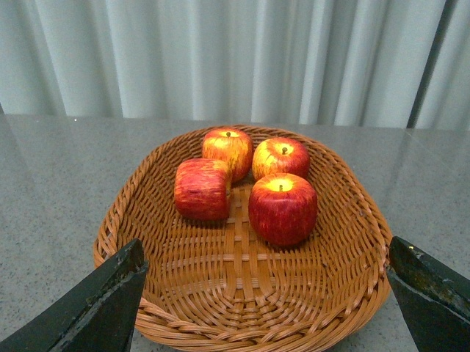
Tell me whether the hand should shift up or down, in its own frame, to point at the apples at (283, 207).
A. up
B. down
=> B. down
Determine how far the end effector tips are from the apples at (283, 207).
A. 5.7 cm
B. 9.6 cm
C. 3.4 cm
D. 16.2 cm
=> D. 16.2 cm
